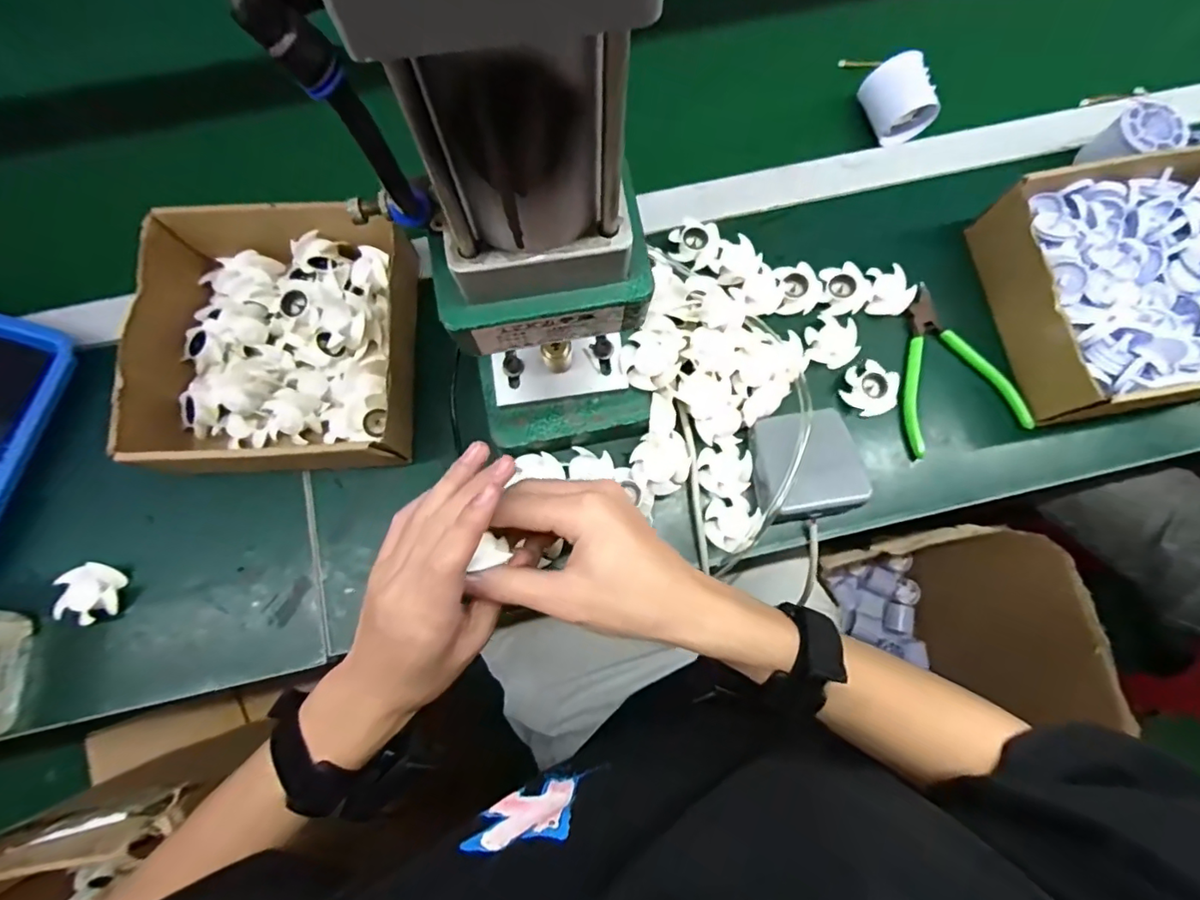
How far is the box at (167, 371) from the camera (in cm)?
42.9
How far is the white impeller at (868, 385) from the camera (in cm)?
45.8
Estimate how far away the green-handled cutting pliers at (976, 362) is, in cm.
46.9
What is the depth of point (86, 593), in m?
0.404
